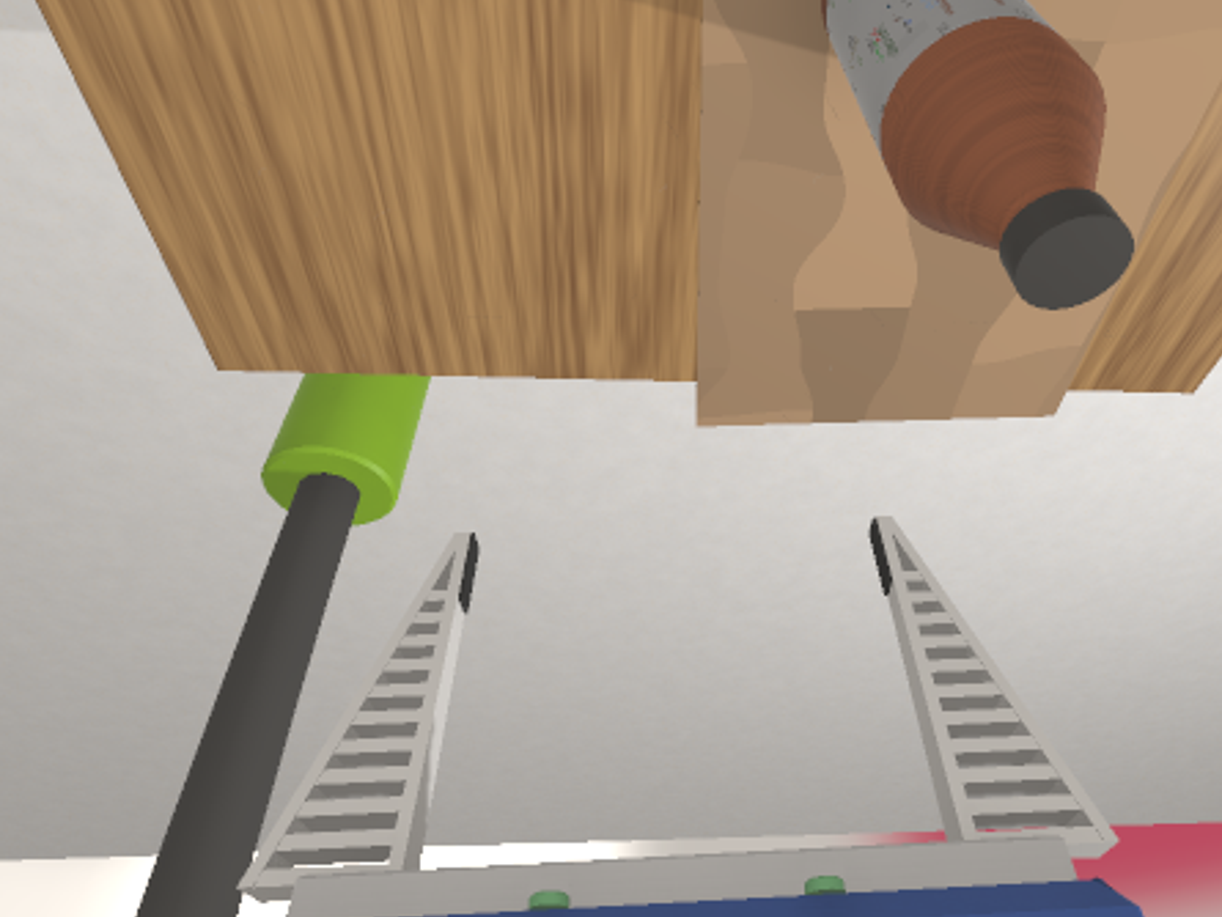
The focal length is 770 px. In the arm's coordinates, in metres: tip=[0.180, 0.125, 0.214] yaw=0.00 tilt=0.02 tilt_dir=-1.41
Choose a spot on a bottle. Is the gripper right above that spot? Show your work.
Bottle: pixel (976, 105)
Where the gripper would land: (656, 4)
Gap right in the image ≈ 0.090 m
Gap up in the image ≈ 0.024 m, ignoring height (the point only appears below the landing spot because of the viewpoint)
Image right, in the arm's axes = (cos(yaw), sin(yaw)) = (cos(0.00), sin(0.00)) = (1.000, 0.000)
Image up, in the arm's axes = (-sin(yaw), cos(yaw)) = (0.000, 1.000)
Move = gap right × image right + gap up × image up = 0.090 × (1.000, 0.000) + 0.024 × (0.000, 1.000) = (0.090, 0.024) m
New position = tip + move = (0.180, 0.125) + (0.090, 0.024) = (0.270, 0.149) m
Length of the move = √(0.090² + 0.024²) = 0.093 m
Lined up (within 0.02 m)? 0.093 ≥ 0.02, so no
